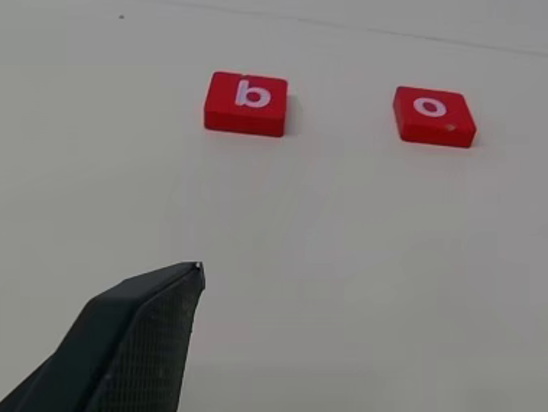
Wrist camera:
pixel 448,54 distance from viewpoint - 32 cm
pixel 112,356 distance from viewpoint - 7 cm
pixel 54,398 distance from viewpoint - 6 cm
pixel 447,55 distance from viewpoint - 32 cm
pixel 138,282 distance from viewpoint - 9 cm
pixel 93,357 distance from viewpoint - 7 cm
